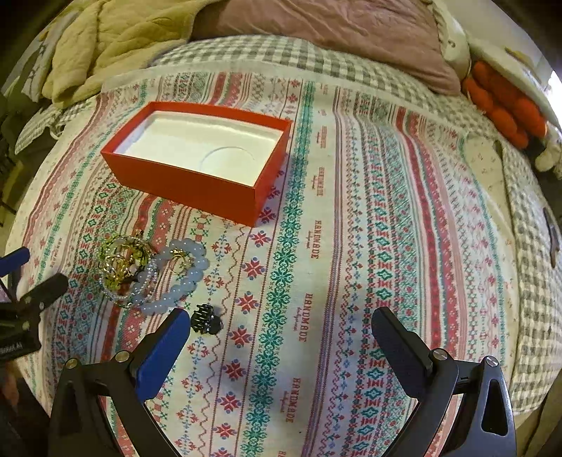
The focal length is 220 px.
The photo places the spot at pixel (338, 255) at a depth of 18.4 cm.
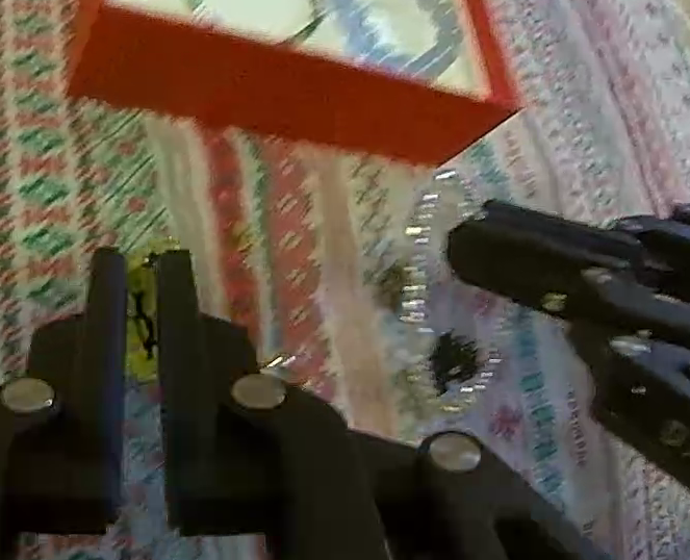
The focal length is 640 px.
The photo places the spot at pixel (131, 51) at a depth of 18.4 cm.
